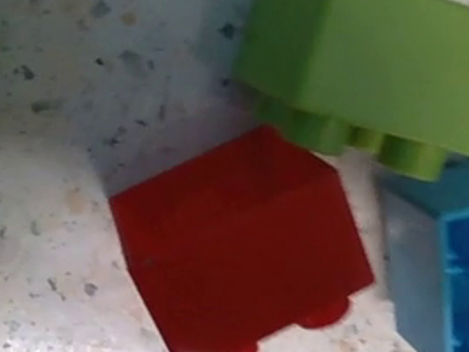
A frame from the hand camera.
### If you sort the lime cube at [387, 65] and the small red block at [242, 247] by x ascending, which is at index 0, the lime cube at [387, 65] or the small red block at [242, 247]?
the small red block

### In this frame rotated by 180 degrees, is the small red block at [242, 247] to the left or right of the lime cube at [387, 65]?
right

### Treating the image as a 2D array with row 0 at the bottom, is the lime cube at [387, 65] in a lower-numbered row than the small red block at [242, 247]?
no

